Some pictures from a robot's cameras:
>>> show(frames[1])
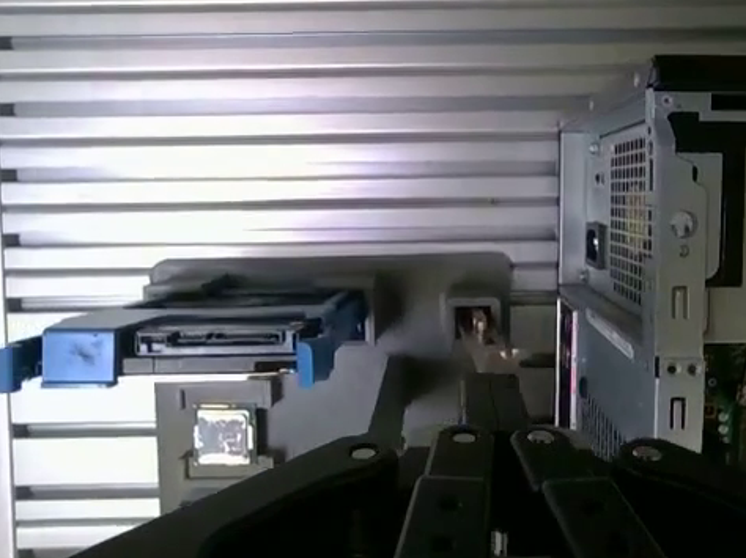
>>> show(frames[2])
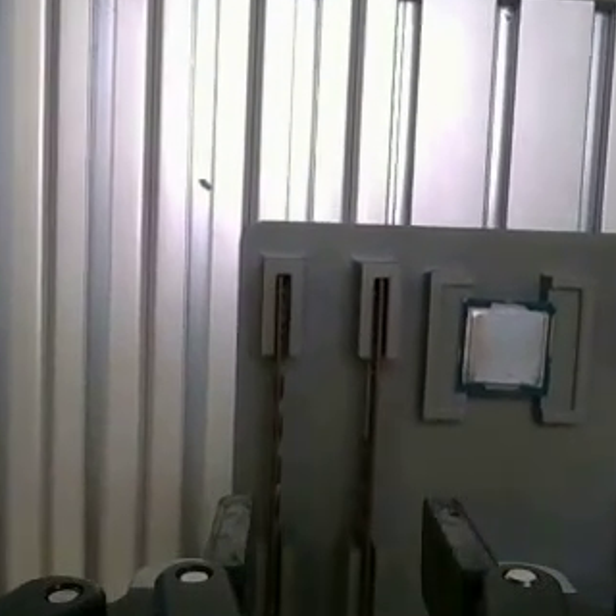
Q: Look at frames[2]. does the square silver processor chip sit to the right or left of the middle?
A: Right
